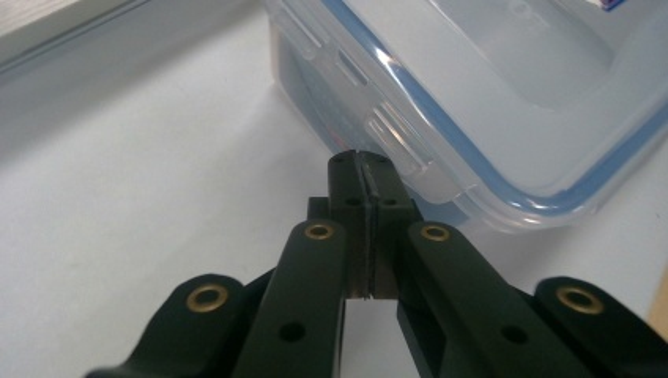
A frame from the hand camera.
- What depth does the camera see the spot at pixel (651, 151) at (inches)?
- 7.2 in
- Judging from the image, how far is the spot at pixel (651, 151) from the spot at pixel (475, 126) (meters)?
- 0.100 m
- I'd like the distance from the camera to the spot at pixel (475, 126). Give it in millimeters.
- 171 mm
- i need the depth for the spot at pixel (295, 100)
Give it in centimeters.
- 16.0 cm
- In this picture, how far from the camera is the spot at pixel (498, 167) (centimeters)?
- 16.3 cm
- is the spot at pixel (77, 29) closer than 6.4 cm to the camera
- nope
